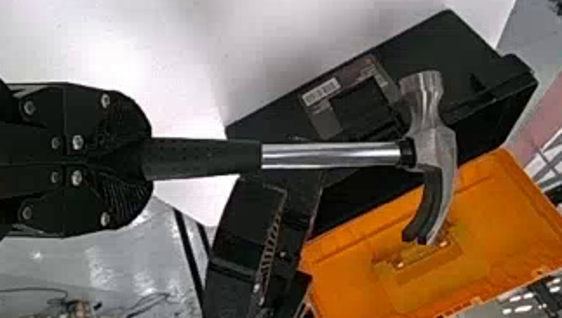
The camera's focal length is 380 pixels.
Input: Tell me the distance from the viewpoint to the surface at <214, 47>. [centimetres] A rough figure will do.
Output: 39 centimetres
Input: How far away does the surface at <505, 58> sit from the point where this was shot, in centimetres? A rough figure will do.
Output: 42 centimetres
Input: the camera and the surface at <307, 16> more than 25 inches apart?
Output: no
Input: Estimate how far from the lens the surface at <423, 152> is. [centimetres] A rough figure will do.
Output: 22 centimetres
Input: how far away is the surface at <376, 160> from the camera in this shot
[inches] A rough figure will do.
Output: 9 inches
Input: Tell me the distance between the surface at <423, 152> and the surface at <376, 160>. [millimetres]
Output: 27 millimetres
